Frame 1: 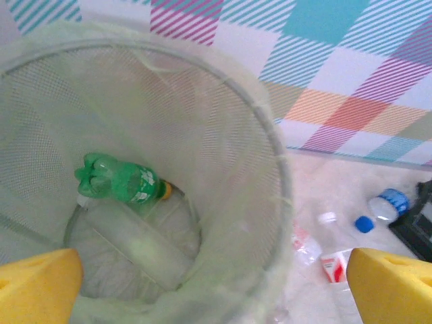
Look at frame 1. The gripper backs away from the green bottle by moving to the right.
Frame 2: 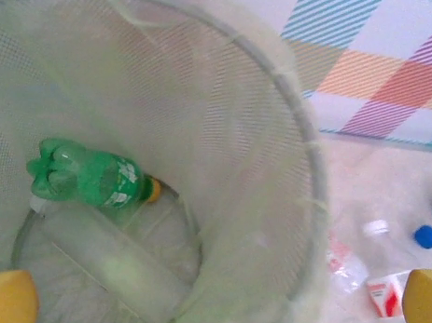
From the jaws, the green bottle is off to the left as seen in the photo.
